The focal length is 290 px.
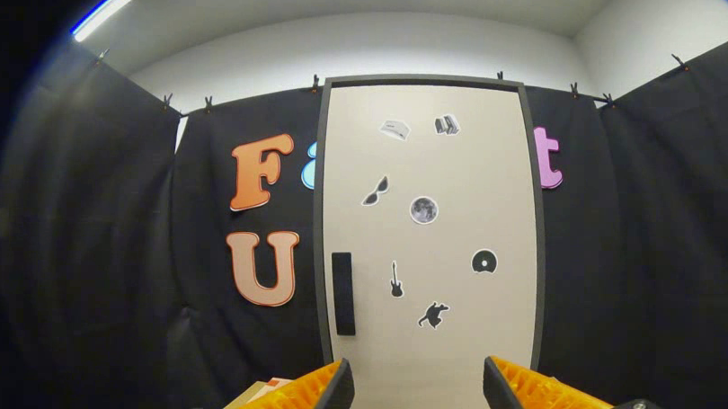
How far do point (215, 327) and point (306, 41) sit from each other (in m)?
1.782

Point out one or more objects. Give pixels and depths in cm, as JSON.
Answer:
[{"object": "shoe cabinet", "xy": [430, 266], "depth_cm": 43.6}, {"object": "dark vertical handle", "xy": [343, 293], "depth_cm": 43.8}]

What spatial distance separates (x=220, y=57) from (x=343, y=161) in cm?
174.8

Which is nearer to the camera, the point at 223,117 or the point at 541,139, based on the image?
the point at 541,139

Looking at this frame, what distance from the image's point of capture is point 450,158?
1.529 ft

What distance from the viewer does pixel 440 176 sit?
1.515ft

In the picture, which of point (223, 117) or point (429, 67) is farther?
point (429, 67)

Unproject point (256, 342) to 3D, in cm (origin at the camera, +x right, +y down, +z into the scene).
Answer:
(-43.3, 56.9, 95.3)

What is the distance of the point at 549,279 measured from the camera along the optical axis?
875 mm

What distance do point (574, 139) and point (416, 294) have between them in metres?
1.052

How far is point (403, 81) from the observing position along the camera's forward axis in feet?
1.690

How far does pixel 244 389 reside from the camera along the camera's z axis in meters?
0.900

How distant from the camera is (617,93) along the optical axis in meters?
1.224

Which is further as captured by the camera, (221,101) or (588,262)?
(221,101)

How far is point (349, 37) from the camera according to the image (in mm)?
1556

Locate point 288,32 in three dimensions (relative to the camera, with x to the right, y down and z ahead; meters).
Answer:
(-0.544, -1.282, 1.564)

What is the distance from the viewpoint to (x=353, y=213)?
0.466m

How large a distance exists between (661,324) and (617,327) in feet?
0.694
